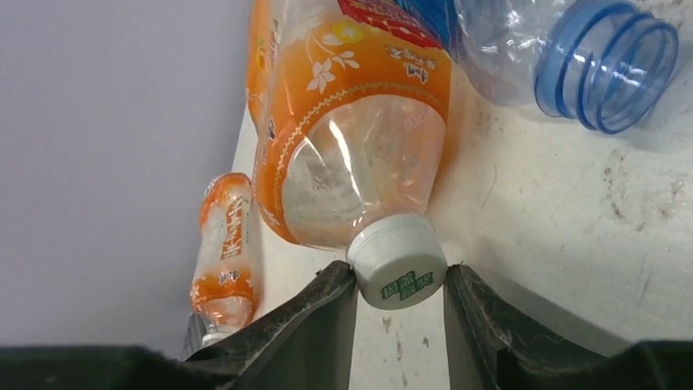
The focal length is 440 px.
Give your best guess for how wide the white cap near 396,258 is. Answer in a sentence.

A gripper closing on the white cap near 396,258 needs an opening of about 2.7 centimeters.

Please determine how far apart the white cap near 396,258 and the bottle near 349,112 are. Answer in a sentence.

The vector from the white cap near 396,258 to the bottle near 349,112 has a length of 5.4 centimeters.

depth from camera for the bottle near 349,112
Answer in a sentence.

From the viewpoint of this photo, the bottle near 349,112 is 14.8 centimeters away.

